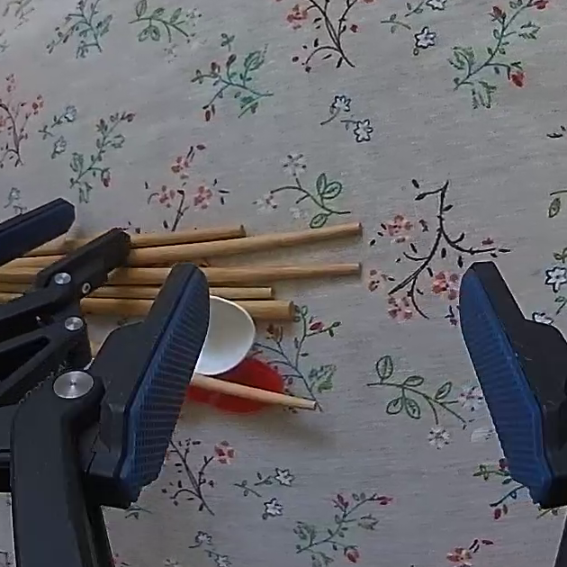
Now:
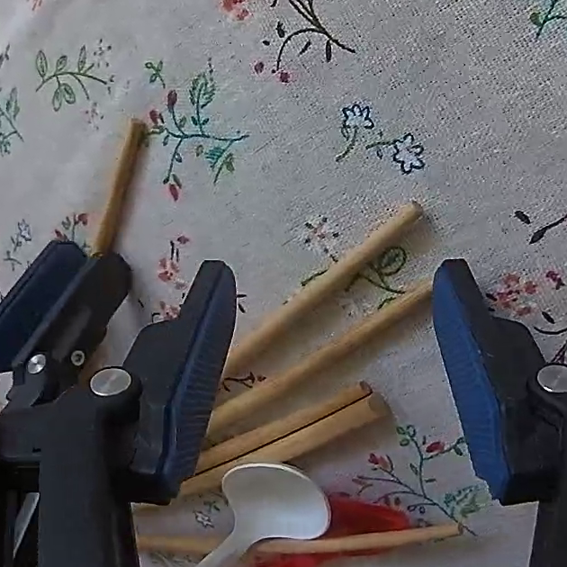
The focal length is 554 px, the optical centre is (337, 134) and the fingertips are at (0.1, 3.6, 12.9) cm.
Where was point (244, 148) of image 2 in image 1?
[267, 102]
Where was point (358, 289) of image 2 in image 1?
[304, 203]
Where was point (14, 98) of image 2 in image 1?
[107, 22]
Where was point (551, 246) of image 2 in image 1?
[426, 205]
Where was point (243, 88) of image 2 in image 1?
[281, 67]
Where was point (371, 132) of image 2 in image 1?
[346, 113]
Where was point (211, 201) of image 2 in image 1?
[233, 127]
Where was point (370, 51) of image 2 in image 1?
[362, 69]
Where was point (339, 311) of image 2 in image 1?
[288, 215]
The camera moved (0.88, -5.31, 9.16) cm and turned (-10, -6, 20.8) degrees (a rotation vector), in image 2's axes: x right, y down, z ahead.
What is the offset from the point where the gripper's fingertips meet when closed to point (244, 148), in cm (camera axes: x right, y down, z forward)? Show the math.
In image 1: (267, 102)
Lens distortion: small
Corrected for the turn = (267, 102) rotated by (10, 6, -20.8) degrees = (299, 23)
Disparity in y = 23 − 148 = -125 px
Pixels from centre = 23 − 134 = -111 px
Depth = (focal length × move down − pixels from centre × move ahead) / disparity = (554 × (-5.31) − (-111) × 9.16) / (-125) = (-2941.74 − (-1016.76)) / (-125) = -1924.98 / (-125) = 15.4 cm
Right of the camera = (x − centre x) × depth / focal length = (244 − 337) × 15.4 / 554 = -2.6 cm
Down from the camera = (y − centre y) × depth / focal length = (148 − 134) × 15.4 / 554 = 0.4 cm
Offset = (right, down, depth) − fingertips = (-2.6, 0.4, 15.4) − (0.1, 3.6, 12.9) = (-2.7, -3.2, 2.5) cm
Between the fingers? no
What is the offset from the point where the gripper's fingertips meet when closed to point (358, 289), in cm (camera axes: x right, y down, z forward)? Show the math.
In image 1: (304, 203)
Lens distortion: small
Corrected for the turn = (304, 203) rotated by (10, 6, -20.8) degrees = (370, 105)
Disparity in y = 105 − 289 = -184 px
Pixels from centre = 105 − 134 = -29 px
Depth = (focal length × move down − pixels from centre × move ahead) / disparity = (554 × (-5.31) − (-29) × 9.16) / (-184) = (-2941.74 − (-265.64)) / (-184) = -2676.1 / (-184) = 14.5 cm
Right of the camera ≈ 0.6 cm
Down from the camera ≈ 4.2 cm
Offset = (right, down, depth) − fingertips = (0.6, 4.2, 14.5) − (0.1, 3.6, 12.9) = (0.5, 0.6, 1.6) cm
Between the fingers? maybe
